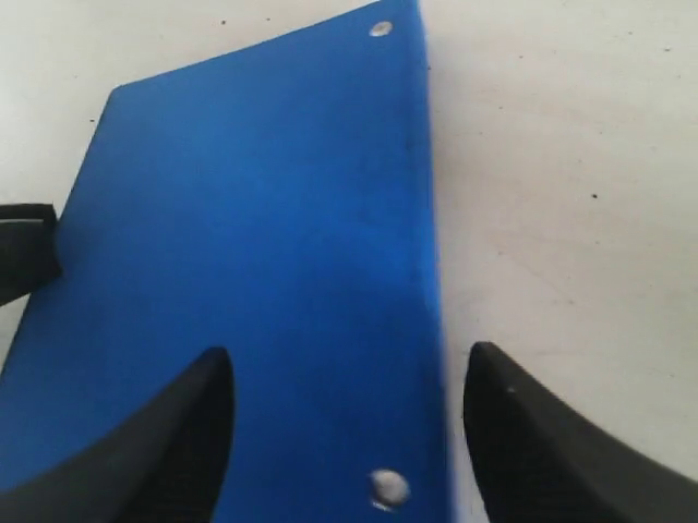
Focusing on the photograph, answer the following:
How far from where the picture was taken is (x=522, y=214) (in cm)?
17.0

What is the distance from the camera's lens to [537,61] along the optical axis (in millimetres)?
203

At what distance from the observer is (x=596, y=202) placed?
6.41 inches

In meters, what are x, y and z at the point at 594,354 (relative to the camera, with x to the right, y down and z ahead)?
(0.064, 0.030, 0.140)

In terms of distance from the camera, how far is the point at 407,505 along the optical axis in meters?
0.128

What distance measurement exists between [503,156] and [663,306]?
0.070 metres

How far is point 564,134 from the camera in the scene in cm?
18.1

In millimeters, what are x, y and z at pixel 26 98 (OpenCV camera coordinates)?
(-226, -99, 382)

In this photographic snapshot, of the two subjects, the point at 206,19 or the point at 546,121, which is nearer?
the point at 546,121

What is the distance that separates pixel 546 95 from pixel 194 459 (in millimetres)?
166

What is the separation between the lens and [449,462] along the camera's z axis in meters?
0.134

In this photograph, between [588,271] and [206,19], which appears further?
[206,19]

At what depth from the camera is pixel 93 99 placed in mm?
335

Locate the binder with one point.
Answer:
[251,240]

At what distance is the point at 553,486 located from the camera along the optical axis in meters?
0.076

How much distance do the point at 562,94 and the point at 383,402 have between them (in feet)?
0.409

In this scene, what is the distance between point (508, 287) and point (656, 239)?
0.041 meters

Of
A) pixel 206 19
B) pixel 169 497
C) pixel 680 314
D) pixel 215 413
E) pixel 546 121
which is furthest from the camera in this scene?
pixel 206 19
